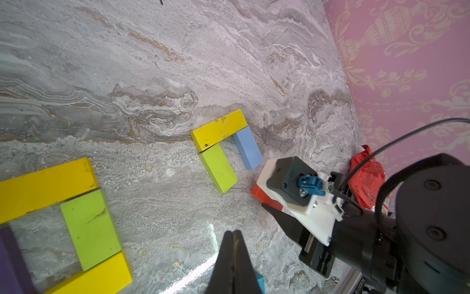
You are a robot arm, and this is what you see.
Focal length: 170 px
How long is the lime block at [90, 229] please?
Approximately 0.060 meters.
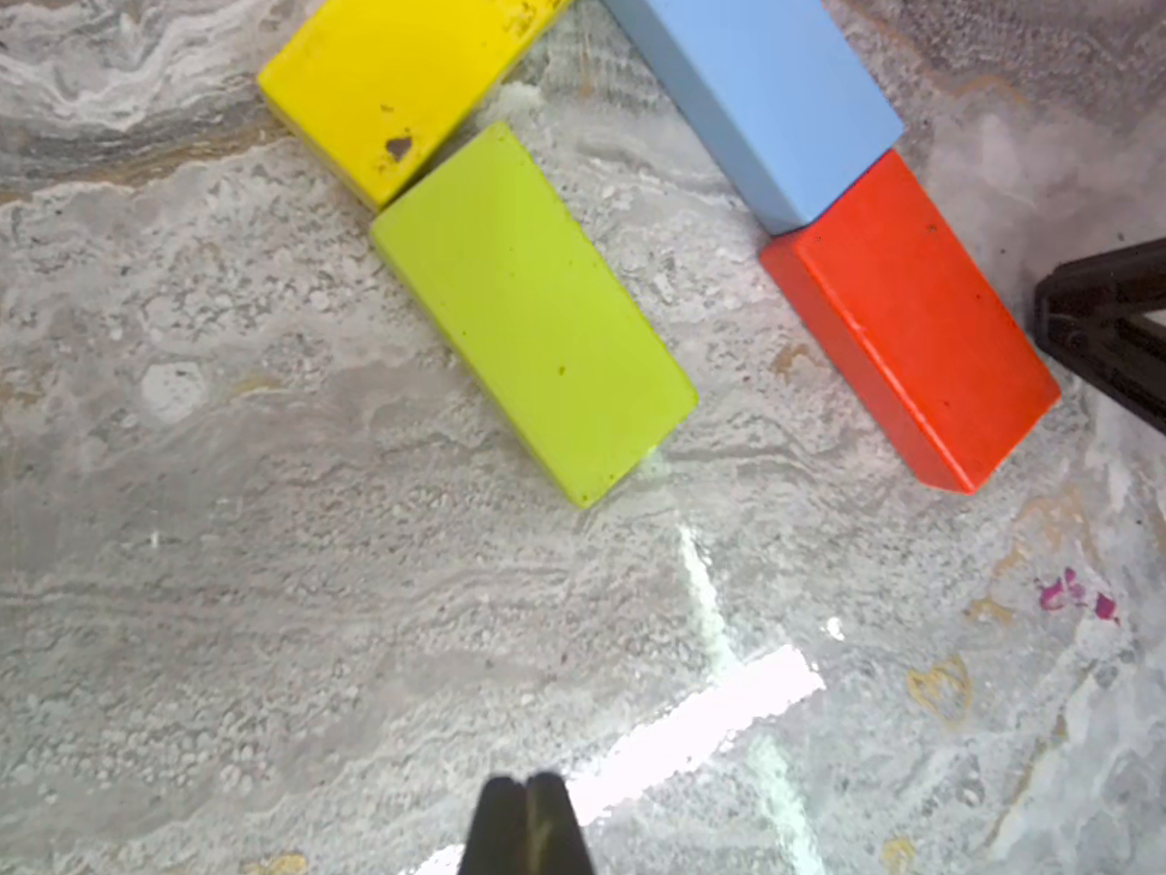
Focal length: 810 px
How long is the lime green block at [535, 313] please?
Approximately 0.060 meters.
